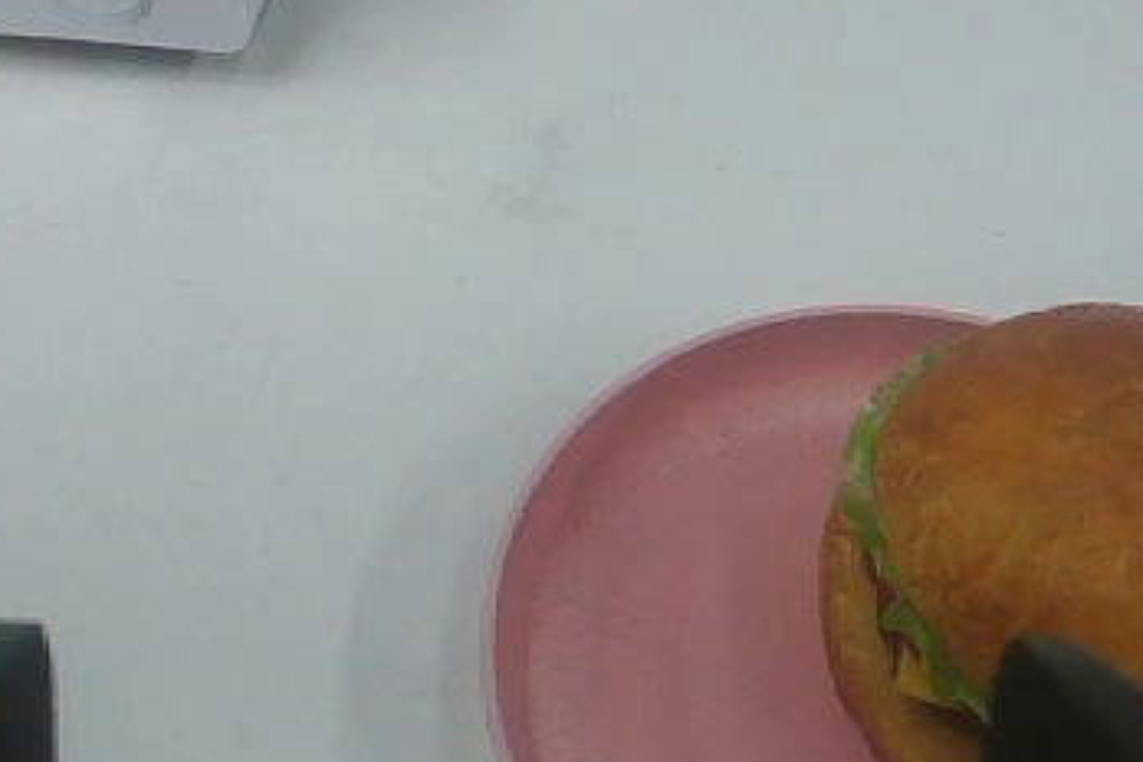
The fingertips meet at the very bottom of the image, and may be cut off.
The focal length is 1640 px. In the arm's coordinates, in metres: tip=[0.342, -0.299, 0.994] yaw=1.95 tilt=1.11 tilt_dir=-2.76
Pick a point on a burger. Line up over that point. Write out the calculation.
Burger: at (1115, 550)
Spot straight below the gripper: below the image
Offset right in the image ≈ 0.112 m
Offset up in the image ≈ 0.116 m
Image right, in the arm's axes = (cos(yaw), sin(yaw)) = (cos(1.95), sin(1.95)) = (-0.370, 0.929)
Image up, in the arm's axes = (-sin(yaw), cos(yaw)) = (-0.929, -0.370)
Move = offset right × image right + offset up × image up = 0.112 × (-0.370, 0.929) + 0.116 × (-0.929, -0.370) = (-0.149, 0.061) m
Target = tip + move = (0.342, -0.299) + (-0.149, 0.061) = (0.193, -0.238) m
Length of the move = √((-0.149)² + 0.061²) = 0.161 m
Lined up before the move (within 0.02 m)? 0.161 ≥ 0.02, so no
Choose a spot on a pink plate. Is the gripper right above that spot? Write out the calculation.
Pink plate: at (661, 674)
Spot straight below the gripper: below the image
Offset right in the image ≈ 0.036 m
Offset up in the image ≈ 0.147 m
Image right, in the arm's axes = (cos(yaw), sin(yaw)) = (cos(1.95), sin(1.95)) = (-0.370, 0.929)
Image up, in the arm's axes = (-sin(yaw), cos(yaw)) = (-0.929, -0.370)
Move = offset right × image right + offset up × image up = 0.036 × (-0.370, 0.929) + 0.147 × (-0.929, -0.370) = (-0.150, -0.021) m
Target = tip + move = (0.342, -0.299) + (-0.150, -0.021) = (0.192, -0.320) m
Length of the move = √((-0.150)² + (-0.021)²) = 0.151 m
Lined up (within 0.02 m)? 0.151 ≥ 0.02, so no
